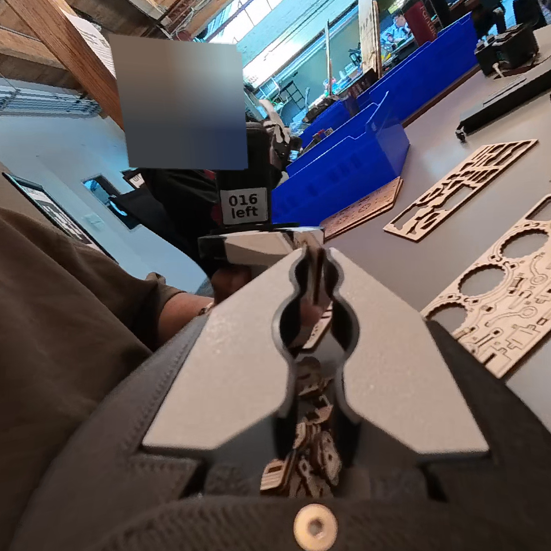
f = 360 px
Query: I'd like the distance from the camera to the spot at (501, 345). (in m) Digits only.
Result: 0.189
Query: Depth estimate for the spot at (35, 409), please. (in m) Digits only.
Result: 0.264
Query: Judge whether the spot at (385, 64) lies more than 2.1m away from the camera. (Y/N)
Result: Y.
